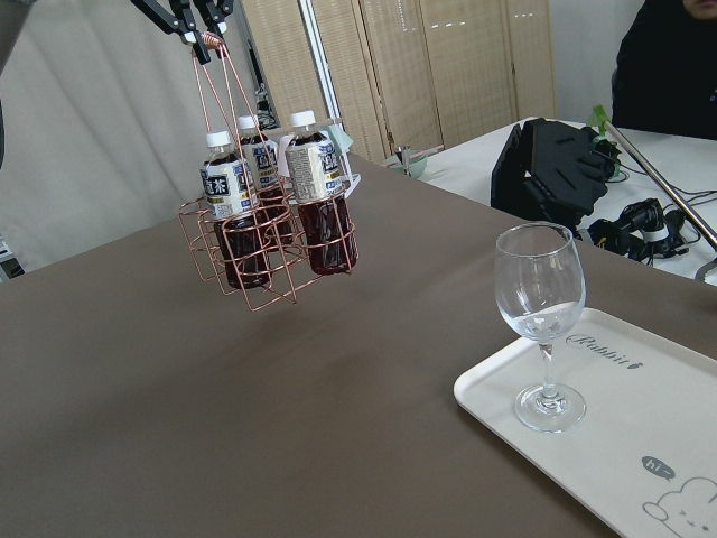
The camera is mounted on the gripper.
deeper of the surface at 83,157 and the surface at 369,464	the surface at 83,157
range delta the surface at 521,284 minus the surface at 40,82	-1.26 m
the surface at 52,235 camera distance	1.83 m
